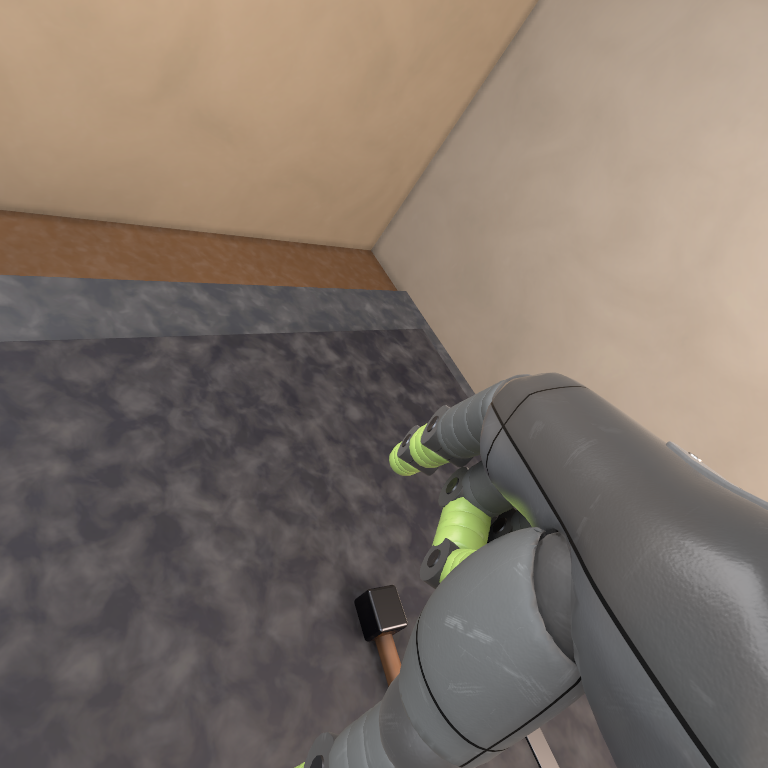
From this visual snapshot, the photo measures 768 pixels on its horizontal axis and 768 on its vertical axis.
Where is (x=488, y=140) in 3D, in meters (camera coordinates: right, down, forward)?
(0.462, -1.077, 2.399)

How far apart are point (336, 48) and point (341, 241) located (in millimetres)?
992

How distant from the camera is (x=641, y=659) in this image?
7.0 centimetres

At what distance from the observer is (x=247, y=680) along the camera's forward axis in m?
0.587

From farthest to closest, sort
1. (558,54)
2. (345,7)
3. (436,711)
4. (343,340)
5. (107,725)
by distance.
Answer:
1. (558,54)
2. (345,7)
3. (343,340)
4. (107,725)
5. (436,711)

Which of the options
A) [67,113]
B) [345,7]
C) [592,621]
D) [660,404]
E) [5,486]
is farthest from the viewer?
[660,404]

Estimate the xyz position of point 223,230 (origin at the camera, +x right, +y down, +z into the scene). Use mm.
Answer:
(-697, -667, 2356)

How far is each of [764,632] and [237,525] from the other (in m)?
0.688

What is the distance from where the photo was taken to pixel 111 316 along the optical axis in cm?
80.4

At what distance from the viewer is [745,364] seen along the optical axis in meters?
1.787

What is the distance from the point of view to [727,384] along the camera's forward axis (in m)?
1.829

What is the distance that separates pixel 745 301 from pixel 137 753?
1.992 m

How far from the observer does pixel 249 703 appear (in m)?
0.574

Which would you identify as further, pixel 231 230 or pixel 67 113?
pixel 231 230

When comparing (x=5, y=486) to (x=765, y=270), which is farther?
(x=765, y=270)

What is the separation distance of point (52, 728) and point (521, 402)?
22.29 inches

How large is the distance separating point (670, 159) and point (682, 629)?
221.5 cm

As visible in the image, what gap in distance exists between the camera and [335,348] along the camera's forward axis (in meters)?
1.018

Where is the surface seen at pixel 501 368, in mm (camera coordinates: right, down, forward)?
(533, -70, 2460)

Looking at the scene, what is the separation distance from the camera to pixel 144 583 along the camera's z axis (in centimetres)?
59.2

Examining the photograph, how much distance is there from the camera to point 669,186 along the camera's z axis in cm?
190.0

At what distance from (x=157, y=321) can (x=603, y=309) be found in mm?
1754
